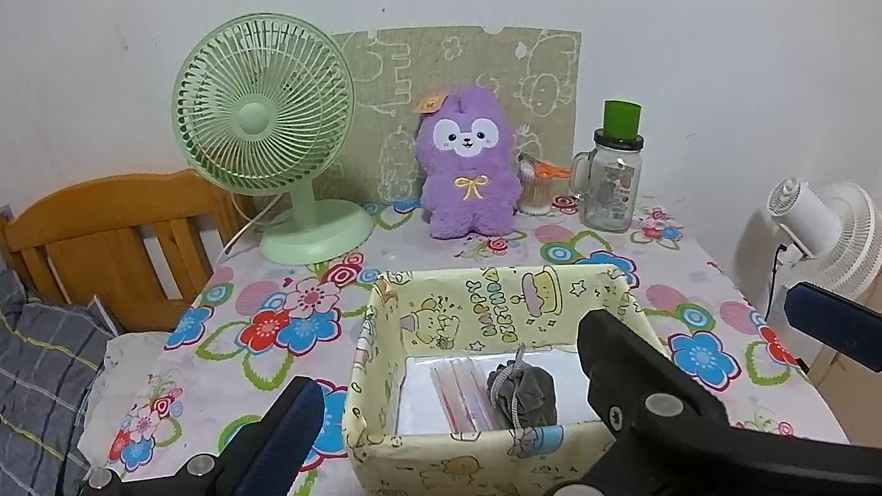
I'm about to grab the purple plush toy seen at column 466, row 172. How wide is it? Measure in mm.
134 millimetres
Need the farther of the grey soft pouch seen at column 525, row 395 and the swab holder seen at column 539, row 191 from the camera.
the swab holder
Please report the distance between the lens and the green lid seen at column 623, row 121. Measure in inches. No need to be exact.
19 inches
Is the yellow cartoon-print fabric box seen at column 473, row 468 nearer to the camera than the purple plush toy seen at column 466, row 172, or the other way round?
the yellow cartoon-print fabric box
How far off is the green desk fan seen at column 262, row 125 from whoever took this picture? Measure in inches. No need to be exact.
14 inches
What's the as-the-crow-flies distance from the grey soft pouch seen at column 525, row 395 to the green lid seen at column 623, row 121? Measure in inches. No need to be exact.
16 inches
